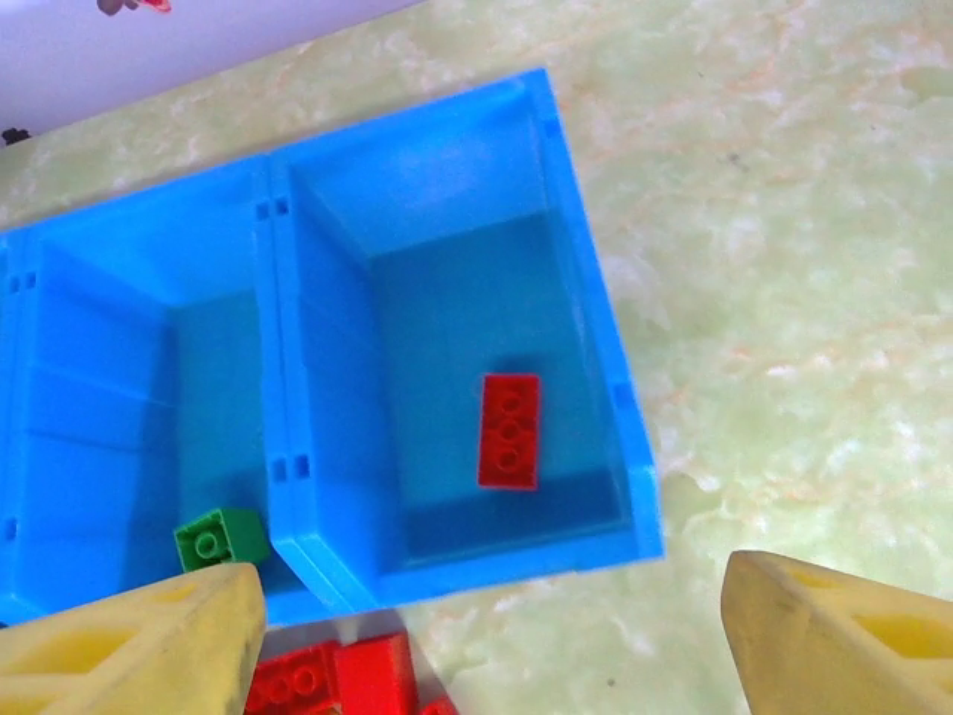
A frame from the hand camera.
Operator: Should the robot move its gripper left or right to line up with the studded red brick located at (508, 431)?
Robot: right
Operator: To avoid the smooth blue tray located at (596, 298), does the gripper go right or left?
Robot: left
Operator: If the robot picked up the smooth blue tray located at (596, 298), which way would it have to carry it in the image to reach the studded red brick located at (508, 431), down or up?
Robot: down
